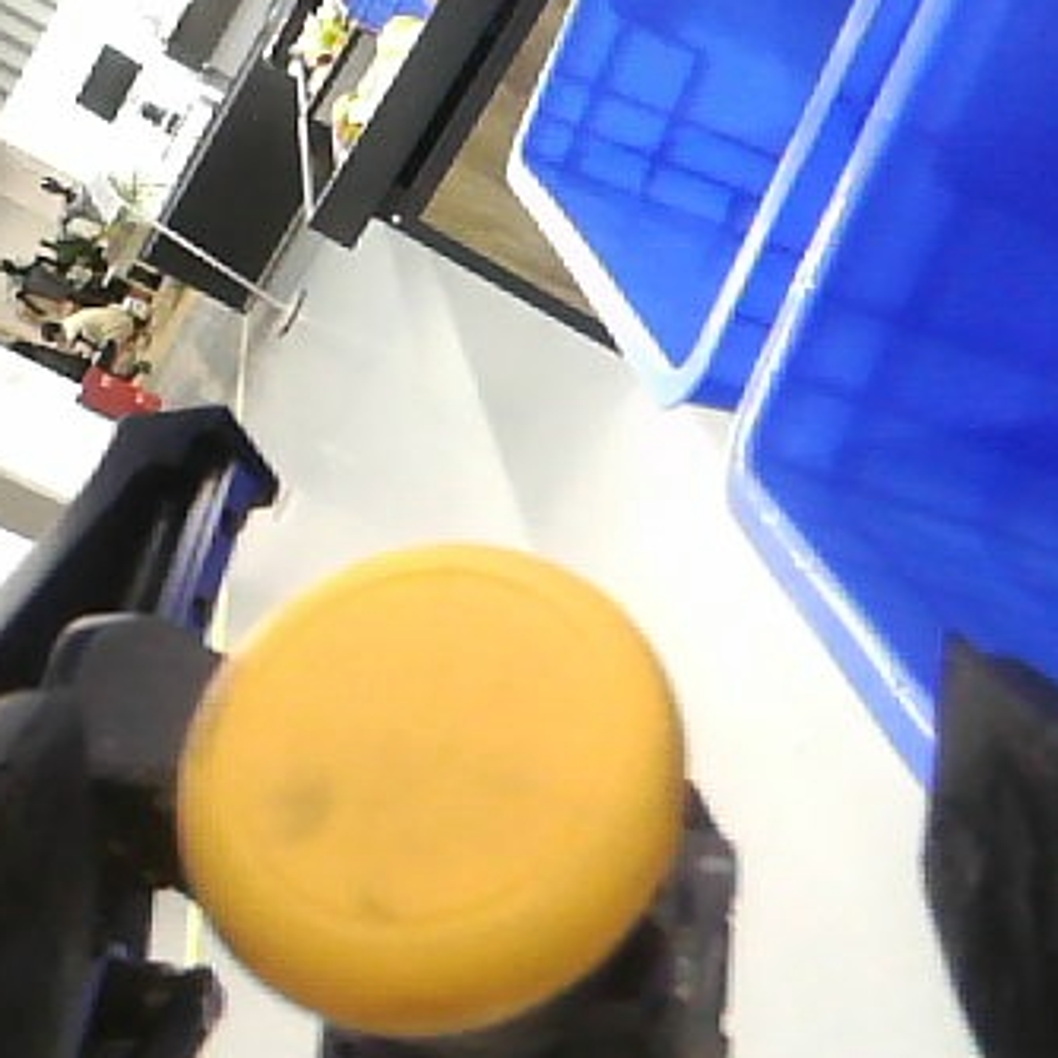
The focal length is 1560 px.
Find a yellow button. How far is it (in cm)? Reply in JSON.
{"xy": [435, 771], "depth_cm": 11.6}
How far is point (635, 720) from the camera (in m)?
0.117
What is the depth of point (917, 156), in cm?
44.8
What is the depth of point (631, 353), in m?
0.598
